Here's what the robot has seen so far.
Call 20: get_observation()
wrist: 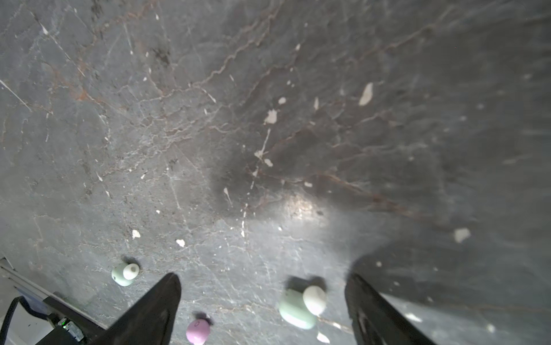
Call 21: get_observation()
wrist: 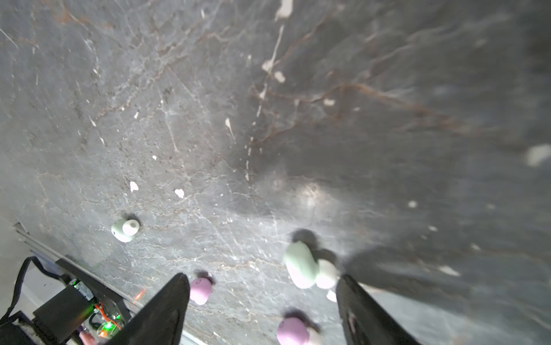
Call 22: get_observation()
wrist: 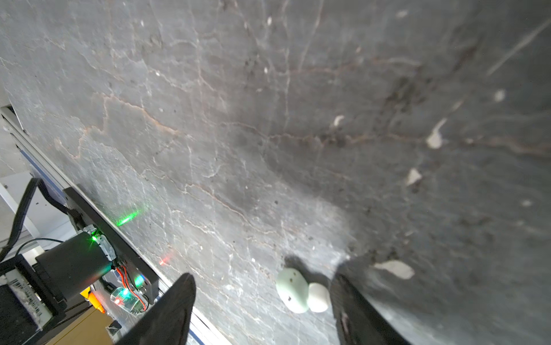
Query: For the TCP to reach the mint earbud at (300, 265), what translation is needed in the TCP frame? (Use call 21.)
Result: 2.0 centimetres to the right, 0.4 centimetres up and 0.6 centimetres forward from the fingertips.
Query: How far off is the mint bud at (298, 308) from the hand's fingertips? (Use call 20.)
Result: 3.4 centimetres from the fingertips.
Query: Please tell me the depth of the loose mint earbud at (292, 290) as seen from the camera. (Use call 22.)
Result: The loose mint earbud at (292, 290) sits about 9.9 centimetres away.
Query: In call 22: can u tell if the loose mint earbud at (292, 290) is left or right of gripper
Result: Right!
